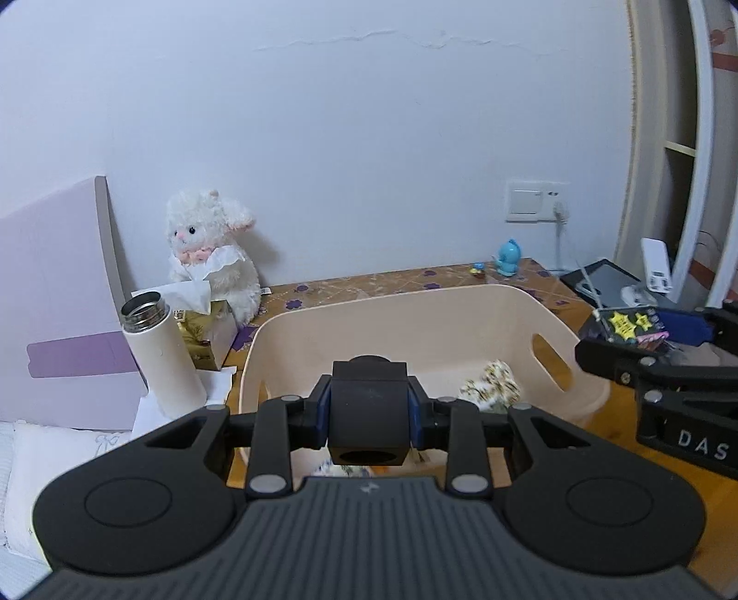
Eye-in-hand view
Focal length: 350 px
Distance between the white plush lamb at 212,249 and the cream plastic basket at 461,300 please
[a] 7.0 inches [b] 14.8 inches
b
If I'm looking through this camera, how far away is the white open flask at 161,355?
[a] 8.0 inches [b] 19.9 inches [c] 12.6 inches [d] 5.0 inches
c
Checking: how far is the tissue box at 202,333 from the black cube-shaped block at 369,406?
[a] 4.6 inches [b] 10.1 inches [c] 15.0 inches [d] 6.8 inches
c
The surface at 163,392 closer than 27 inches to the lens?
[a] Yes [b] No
a
